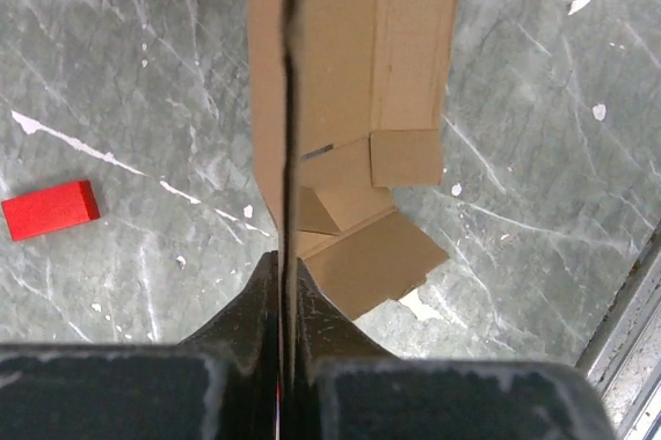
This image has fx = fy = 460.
What's the actual width across the red block at [56, 209]?

2.8 cm

What does the red block at [56, 209] measure lengthwise?

6.0 cm

Give the depth of the red block at [56, 209] relative to the camera.

30.2 cm

